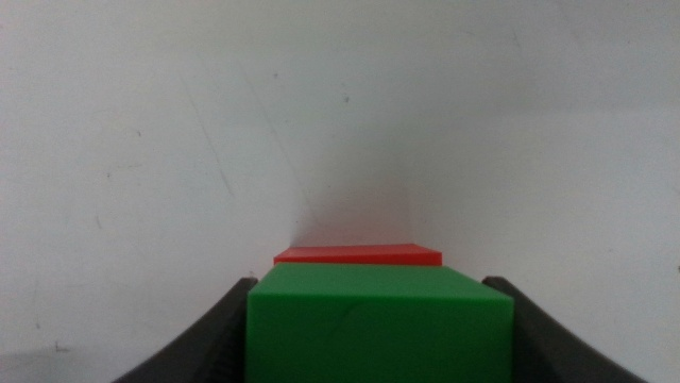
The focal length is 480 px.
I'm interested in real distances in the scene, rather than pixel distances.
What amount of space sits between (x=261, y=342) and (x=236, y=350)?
0.048ft

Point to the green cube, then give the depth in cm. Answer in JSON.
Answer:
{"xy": [379, 326], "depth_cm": 8.5}

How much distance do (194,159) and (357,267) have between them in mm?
73

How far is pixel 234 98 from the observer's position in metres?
0.177

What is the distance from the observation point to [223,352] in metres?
0.089

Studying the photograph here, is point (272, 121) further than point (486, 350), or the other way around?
point (272, 121)

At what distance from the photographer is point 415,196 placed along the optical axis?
0.178 meters

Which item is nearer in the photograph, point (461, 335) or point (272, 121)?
point (461, 335)

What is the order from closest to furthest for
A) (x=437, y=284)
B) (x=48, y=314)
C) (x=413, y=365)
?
(x=413, y=365), (x=437, y=284), (x=48, y=314)

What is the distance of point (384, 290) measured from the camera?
9.3cm

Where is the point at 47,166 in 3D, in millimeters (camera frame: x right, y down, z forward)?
(-101, -10, 171)

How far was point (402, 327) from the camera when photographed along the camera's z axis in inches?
3.34

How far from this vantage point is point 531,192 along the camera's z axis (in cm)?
18.1

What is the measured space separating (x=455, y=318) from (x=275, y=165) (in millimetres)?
105

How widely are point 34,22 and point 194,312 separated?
0.395 feet

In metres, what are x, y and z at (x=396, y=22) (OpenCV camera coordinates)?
(0.024, -0.065, 0.183)

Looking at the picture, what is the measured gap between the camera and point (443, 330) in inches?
3.36

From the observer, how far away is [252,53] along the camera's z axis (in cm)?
17.9

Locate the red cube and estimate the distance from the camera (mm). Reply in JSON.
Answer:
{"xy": [359, 255], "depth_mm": 167}
